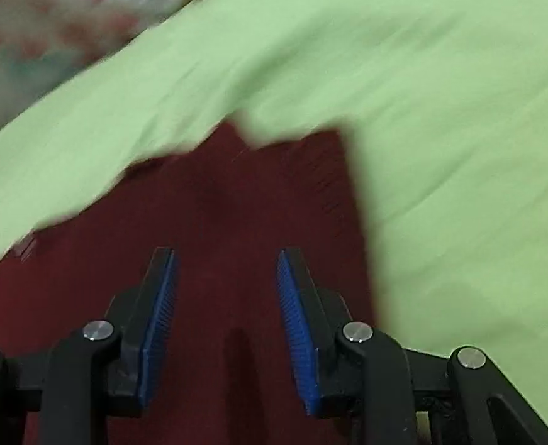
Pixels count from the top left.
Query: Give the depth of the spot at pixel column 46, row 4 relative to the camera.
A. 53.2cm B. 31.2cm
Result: B
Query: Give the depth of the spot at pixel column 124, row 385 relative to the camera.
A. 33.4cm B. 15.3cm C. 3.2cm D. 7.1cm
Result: D
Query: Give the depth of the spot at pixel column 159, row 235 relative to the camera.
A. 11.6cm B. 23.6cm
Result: B
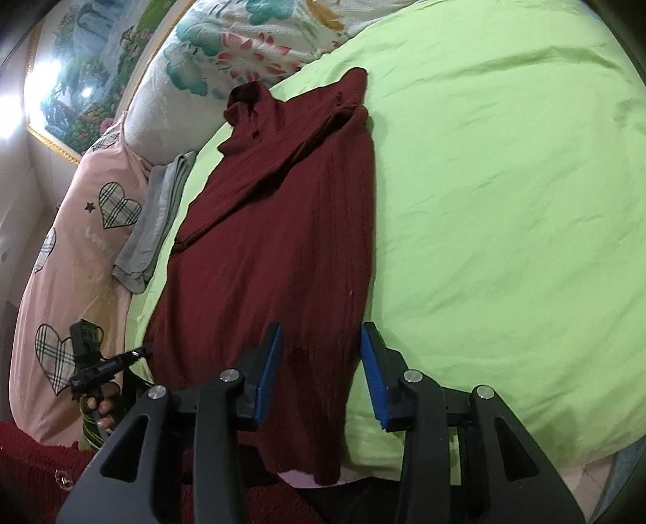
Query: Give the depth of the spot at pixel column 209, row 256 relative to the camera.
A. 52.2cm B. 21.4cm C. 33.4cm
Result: C
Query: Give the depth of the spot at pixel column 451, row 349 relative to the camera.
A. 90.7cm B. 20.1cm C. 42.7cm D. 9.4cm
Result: D
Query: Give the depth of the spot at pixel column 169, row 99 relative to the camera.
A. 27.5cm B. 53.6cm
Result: B
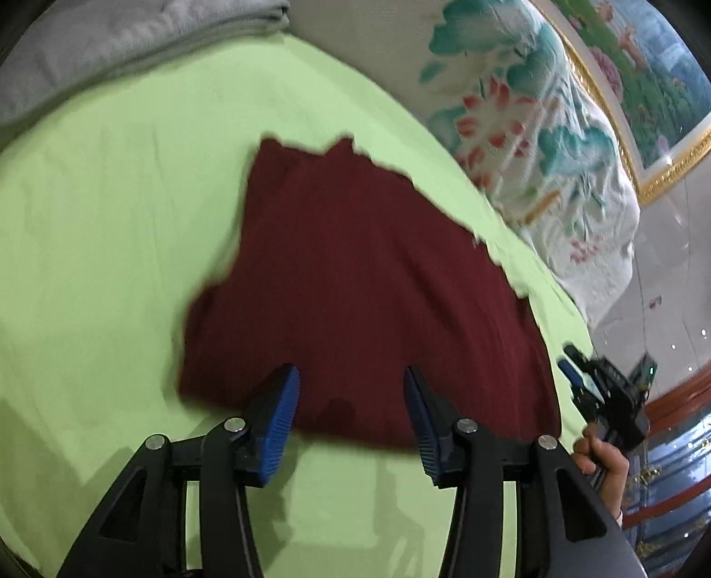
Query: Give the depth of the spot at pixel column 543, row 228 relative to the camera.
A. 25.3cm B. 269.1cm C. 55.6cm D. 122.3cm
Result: C
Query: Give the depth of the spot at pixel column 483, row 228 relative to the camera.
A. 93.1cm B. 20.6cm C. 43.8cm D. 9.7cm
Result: C
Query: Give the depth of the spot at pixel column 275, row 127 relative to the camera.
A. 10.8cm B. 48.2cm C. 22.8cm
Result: C
